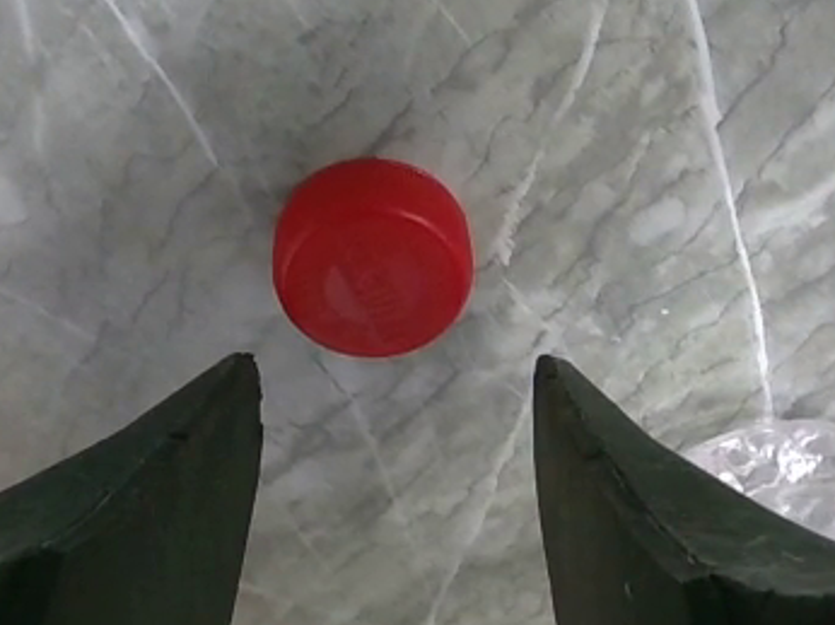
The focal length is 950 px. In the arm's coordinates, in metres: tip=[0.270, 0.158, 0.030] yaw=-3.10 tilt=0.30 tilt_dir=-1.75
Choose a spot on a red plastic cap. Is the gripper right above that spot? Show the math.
Red plastic cap: pixel (372, 242)
Where the gripper would land: (390, 352)
Error right in the image: about -0.002 m
Error up in the image: about 0.021 m
Image right, in the arm's axes = (cos(yaw), sin(yaw)) = (cos(-3.10), sin(-3.10)) = (-0.999, -0.042)
Image up, in the arm's axes = (-sin(yaw), cos(yaw)) = (0.042, -0.999)
Move = error right * image right + error up * image up = -0.002 * (-0.999, -0.042) + 0.021 * (0.042, -0.999) = (0.003, -0.021) m
New position = tip + move = (0.270, 0.158) + (0.003, -0.021) = (0.273, 0.137) m
Distance to move = sqrt(0.003^2 + (-0.021)^2) = 0.021 m
Lined up (within 0.02 m)? 0.021 >= 0.02, so no
